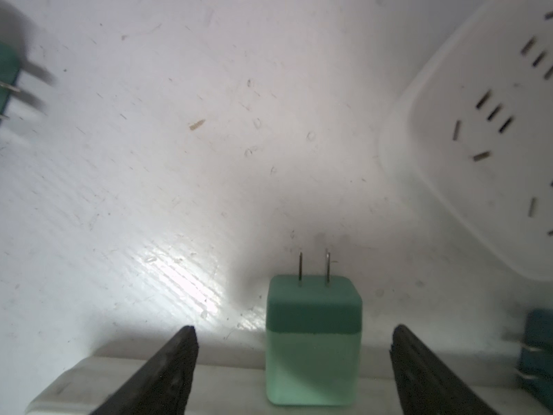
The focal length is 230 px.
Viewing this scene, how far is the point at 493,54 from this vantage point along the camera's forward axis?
80 millimetres

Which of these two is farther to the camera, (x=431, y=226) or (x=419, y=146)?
(x=431, y=226)

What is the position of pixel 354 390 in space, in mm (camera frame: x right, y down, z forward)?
(34, 74, 99)

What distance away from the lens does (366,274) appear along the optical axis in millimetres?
119

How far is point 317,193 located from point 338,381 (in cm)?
7.8

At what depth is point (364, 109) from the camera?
11.1 cm

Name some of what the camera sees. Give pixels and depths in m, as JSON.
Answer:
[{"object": "green plug", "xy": [314, 341], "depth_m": 0.097}, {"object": "white square socket block", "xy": [521, 144], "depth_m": 0.082}, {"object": "long power strip", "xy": [71, 386], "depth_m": 0.108}]

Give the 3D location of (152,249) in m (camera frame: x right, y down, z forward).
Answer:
(-0.061, 0.019, 0.122)

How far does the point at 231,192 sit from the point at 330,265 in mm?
62

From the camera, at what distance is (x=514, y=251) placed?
0.086 meters

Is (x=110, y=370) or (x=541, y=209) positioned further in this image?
(x=110, y=370)

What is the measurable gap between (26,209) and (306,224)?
5.35 inches

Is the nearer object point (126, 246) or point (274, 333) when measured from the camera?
point (274, 333)

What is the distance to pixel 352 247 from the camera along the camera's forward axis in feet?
0.388

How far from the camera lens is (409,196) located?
11.4 cm

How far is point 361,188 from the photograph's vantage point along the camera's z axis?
11.5 centimetres

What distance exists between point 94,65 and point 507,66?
17.6 centimetres

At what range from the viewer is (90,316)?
126 millimetres
